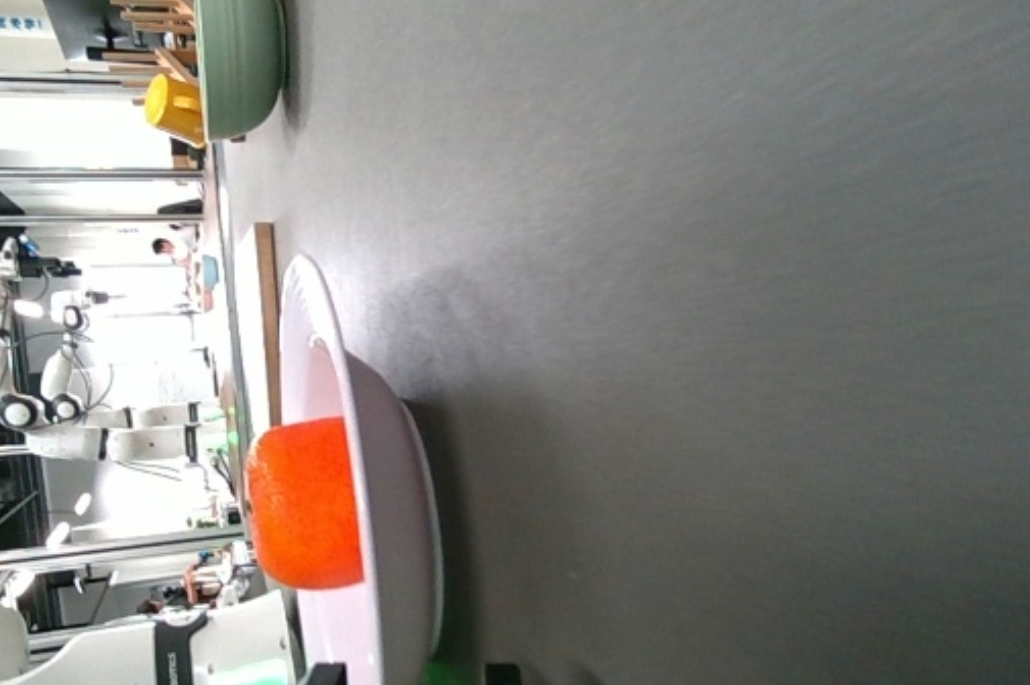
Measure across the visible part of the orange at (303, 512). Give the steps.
Real span ~ 6.1 cm
Edge pixels: (291, 424), (315, 589)
Apparent span = sqrt((315 - 291)**2 + (589 - 424)**2) = 167 px
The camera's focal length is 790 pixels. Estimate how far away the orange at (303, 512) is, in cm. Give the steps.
Distance from the camera = focal length * real span / apparent span = 790 * 6.1 / 167 = 28.9 cm
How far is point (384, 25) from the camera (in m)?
0.282
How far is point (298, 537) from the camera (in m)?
0.272
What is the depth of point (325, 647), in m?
0.367
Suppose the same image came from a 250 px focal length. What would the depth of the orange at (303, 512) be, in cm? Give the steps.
Distance from the camera = focal length * real span / apparent span = 250 * 6.1 / 167 = 9.1 cm
